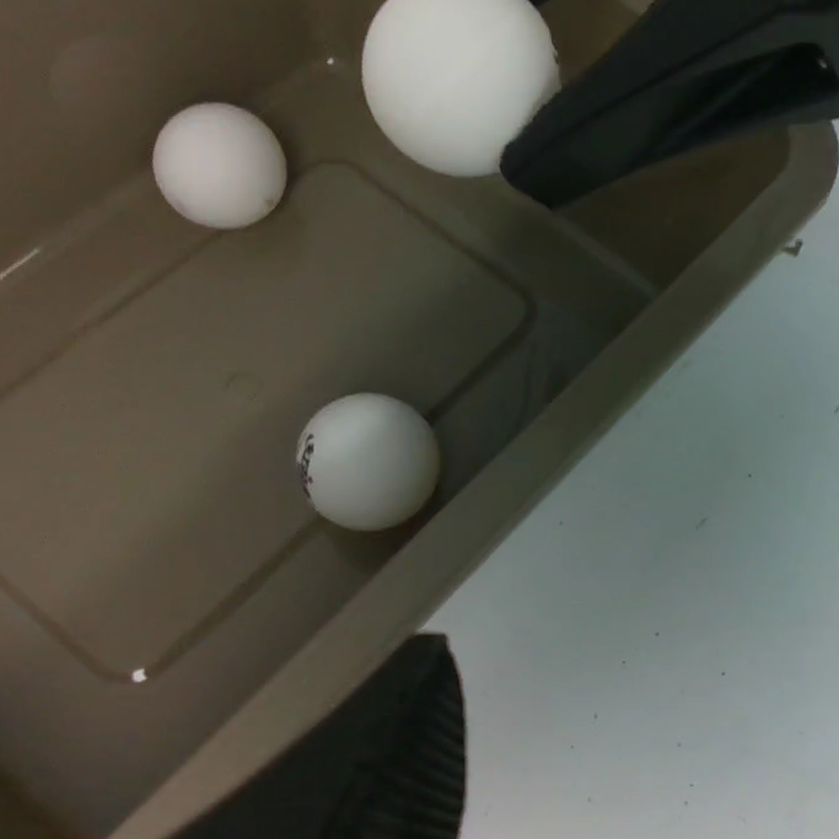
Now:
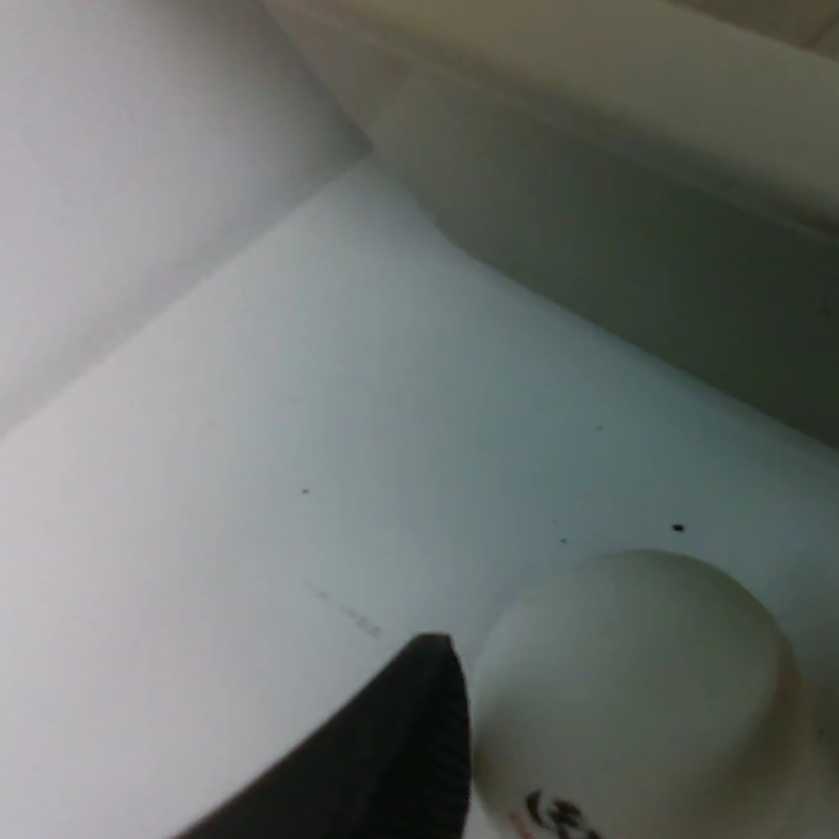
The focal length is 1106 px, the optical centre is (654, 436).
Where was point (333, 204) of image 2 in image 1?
out of view
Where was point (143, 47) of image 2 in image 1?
out of view
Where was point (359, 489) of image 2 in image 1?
out of view
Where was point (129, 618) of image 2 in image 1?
out of view
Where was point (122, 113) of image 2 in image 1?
out of view
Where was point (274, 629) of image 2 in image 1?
out of view
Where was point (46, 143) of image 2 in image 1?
out of view
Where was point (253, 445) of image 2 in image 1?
out of view
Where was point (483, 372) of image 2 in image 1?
out of view
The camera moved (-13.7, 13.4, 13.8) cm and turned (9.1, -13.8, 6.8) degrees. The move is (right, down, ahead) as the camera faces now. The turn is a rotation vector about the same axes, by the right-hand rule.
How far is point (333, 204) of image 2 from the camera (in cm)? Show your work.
In image 1: out of view, so can't triangulate
Depth ≈ 24.1 cm
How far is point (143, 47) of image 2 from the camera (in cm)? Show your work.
In image 1: out of view, so can't triangulate
Depth ≈ 19.5 cm
